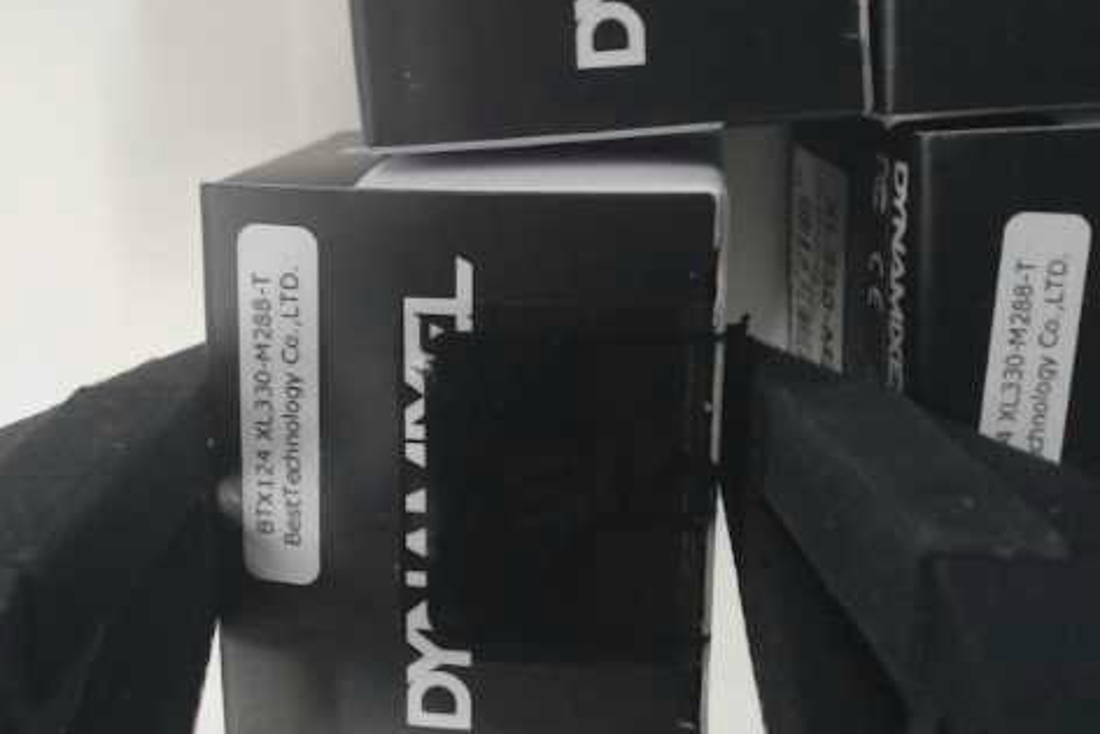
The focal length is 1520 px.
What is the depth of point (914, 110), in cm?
14.1
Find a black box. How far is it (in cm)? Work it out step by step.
Position in the image: (462, 348)
Endpoints: (218, 456), (711, 473)
Apparent size = √((711 - 218)² + (473 - 456)²) = 493 px
Physical size ≈ 4.6 cm
Distance = focal length × physical size / apparent size = 1520 × 4.6 / 493 = 14.2 cm
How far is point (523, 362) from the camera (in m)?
0.134
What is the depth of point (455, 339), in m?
0.136
